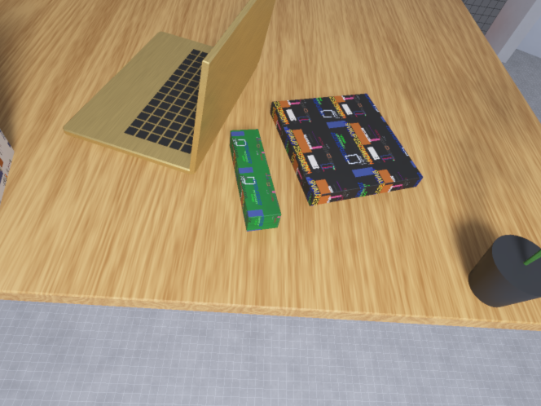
the laptop at pixel 168,90 depth (from camera):
64 cm.
the box at pixel 254,181–the laptop at pixel 168,90 distance:
26 cm.
spatial distance pixel 188,144 to pixel 126,159:
10 cm.
pixel 483,189-the box at pixel 254,181 closer to camera:
The box at pixel 254,181.
closer to viewer pixel 115,144 vs pixel 271,38:
Pixel 115,144.
pixel 188,144 range from camera:
57 cm.
pixel 282,230 z distance from camera:
52 cm.
